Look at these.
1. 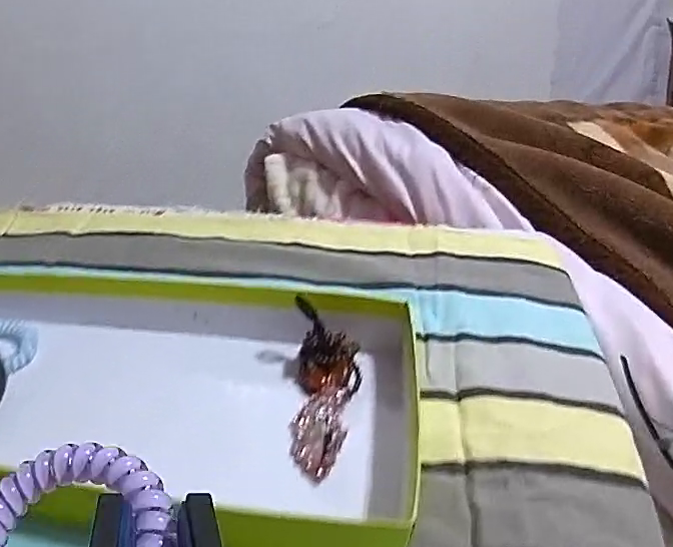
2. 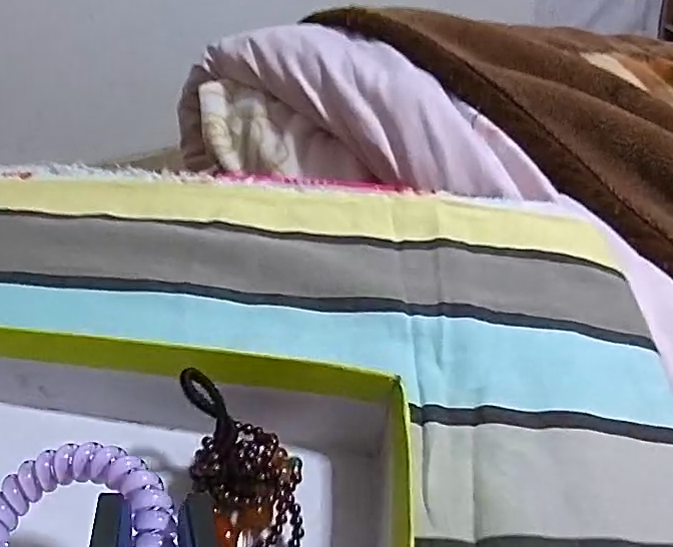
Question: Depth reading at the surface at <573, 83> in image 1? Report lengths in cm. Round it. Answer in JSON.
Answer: {"estimate_cm": 185}

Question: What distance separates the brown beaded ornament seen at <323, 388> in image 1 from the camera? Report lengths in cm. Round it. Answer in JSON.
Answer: {"estimate_cm": 30}

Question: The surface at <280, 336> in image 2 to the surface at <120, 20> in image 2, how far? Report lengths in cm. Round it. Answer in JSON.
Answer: {"estimate_cm": 109}

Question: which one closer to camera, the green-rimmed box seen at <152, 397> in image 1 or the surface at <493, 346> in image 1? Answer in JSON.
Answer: {"estimate": "green-rimmed box seen at <152, 397> in image 1"}

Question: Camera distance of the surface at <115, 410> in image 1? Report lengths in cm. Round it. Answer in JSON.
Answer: {"estimate_cm": 29}

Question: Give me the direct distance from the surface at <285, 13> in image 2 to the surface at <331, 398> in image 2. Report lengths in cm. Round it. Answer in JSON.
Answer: {"estimate_cm": 125}

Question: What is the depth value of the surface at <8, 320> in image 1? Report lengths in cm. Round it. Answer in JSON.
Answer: {"estimate_cm": 35}

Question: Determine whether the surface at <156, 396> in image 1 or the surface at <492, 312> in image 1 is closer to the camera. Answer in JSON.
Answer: {"estimate": "surface at <156, 396> in image 1"}

